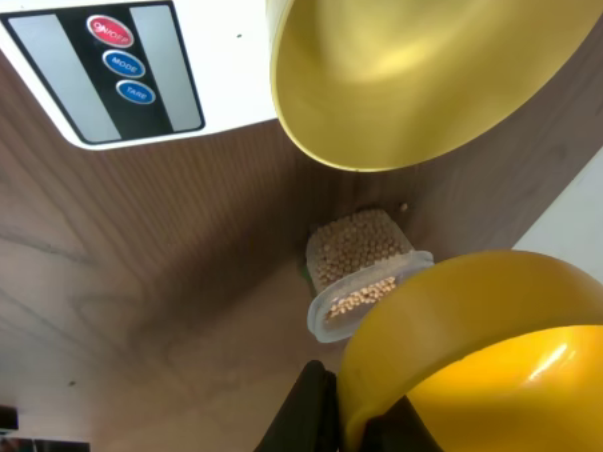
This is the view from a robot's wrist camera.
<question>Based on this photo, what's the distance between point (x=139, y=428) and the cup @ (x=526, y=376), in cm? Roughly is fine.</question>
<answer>approx. 95 cm</answer>
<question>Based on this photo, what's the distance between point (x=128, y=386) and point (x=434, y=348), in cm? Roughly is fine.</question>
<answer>approx. 65 cm</answer>
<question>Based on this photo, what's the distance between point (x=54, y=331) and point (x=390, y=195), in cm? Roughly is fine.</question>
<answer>approx. 32 cm</answer>
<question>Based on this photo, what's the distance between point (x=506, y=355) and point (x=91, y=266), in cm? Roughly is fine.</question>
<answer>approx. 31 cm</answer>
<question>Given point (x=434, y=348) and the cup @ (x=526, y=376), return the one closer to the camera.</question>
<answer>point (x=434, y=348)</answer>
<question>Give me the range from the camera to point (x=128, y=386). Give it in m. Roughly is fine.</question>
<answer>approx. 0.62 m</answer>
